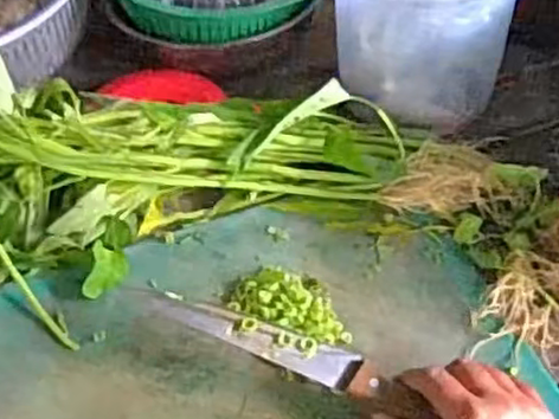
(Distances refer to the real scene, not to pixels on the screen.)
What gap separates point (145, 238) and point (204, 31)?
205 mm

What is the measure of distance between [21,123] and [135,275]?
162 millimetres

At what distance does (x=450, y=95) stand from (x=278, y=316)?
28.3 cm

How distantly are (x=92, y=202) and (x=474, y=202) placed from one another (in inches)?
12.18

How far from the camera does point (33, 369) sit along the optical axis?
0.566 metres

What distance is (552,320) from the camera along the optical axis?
1.911 ft

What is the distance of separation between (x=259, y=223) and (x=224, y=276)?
6.2 cm

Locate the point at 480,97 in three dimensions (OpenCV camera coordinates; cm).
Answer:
(18.6, -10.2, 75.1)

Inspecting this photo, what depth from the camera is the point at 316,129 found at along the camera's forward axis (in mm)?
682

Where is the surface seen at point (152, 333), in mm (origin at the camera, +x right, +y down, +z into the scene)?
(-94, 92, 582)

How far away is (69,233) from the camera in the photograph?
63.9 centimetres

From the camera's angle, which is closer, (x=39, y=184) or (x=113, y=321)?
(x=113, y=321)

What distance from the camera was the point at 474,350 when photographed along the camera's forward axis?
0.560 m

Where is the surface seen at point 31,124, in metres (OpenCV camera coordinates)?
(-0.204, -0.068, 0.665)

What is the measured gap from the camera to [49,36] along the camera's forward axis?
740 mm

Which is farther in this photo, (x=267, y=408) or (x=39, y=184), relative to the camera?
(x=39, y=184)

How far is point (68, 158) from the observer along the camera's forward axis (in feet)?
2.170

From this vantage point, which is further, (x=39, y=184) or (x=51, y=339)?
(x=39, y=184)

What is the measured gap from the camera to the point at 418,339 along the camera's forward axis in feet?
1.874

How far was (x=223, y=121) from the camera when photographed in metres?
0.666

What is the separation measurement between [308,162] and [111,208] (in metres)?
0.167
